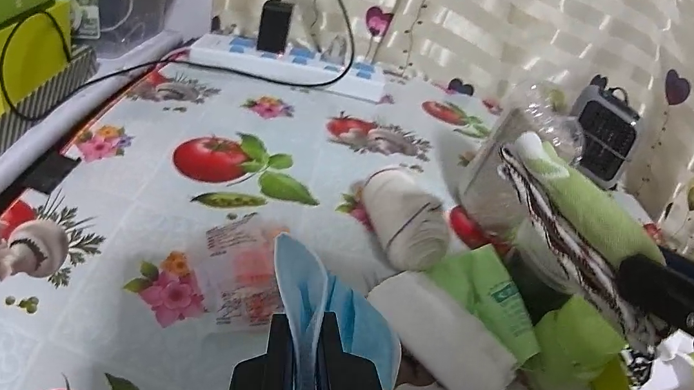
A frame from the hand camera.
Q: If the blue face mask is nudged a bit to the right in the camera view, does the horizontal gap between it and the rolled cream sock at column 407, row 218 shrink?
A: yes
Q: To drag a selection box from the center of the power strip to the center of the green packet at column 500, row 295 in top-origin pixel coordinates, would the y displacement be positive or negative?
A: positive
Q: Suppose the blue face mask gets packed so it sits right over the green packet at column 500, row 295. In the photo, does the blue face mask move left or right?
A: right
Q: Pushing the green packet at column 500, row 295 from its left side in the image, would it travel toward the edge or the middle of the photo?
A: the edge
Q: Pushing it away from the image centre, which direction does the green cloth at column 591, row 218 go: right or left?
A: right
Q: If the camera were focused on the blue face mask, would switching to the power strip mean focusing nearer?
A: no
